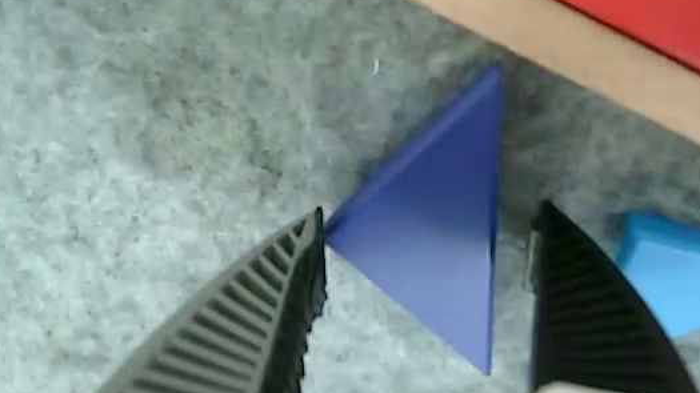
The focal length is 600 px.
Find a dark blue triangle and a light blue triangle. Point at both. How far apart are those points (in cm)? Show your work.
Dark blue triangle: pixel (430, 233), depth ~ 11.5 cm
Light blue triangle: pixel (690, 264), depth ~ 11.0 cm
Difference across the image ~ 4.7 cm
Depth difference = 11.5 - 11.0 = 0.5 cm
Straight-line distance = sqrt(difference across the image**2 + depth difference**2) = sqrt(4.7**2 + 0.5**2) = 4.7 cm
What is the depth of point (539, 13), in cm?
9.6
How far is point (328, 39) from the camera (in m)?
0.11
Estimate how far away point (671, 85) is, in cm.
9.8
